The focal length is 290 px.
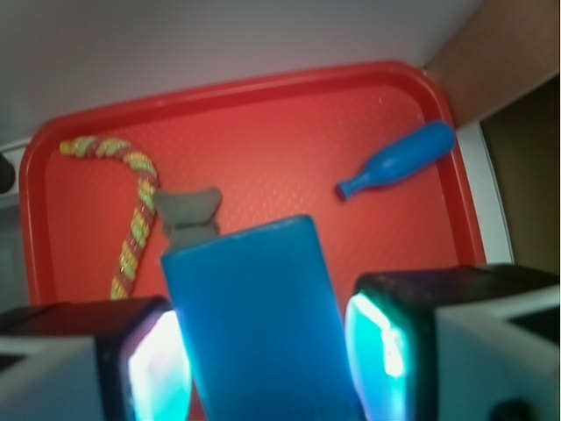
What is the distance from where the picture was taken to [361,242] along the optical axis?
0.872 ft

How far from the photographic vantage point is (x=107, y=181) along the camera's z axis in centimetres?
27.3

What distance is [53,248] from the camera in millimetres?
267

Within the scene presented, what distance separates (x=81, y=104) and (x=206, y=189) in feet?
0.489

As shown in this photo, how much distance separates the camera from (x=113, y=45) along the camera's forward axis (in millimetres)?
208

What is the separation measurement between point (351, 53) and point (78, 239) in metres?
0.312

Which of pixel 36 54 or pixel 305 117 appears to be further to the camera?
pixel 305 117

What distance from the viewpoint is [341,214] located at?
26.9cm

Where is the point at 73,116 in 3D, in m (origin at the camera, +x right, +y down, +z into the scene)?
(-0.191, -0.097, 0.273)

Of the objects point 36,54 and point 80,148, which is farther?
point 80,148

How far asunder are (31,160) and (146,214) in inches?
5.28

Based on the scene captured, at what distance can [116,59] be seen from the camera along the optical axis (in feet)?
0.729

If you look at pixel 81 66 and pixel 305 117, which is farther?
pixel 305 117

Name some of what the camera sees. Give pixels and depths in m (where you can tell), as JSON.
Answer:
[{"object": "striped rope", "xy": [145, 213]}, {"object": "blue bottle-shaped toy", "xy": [400, 161], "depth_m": 0.250}, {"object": "grey plush toy", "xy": [188, 210], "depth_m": 0.243}, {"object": "red tray", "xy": [263, 114], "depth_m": 0.280}]

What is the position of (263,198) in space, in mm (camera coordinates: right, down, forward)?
(-3, -15, 270)

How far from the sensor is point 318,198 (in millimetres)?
270

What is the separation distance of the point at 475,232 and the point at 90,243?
1.163ft

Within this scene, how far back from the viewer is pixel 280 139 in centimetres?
27.7
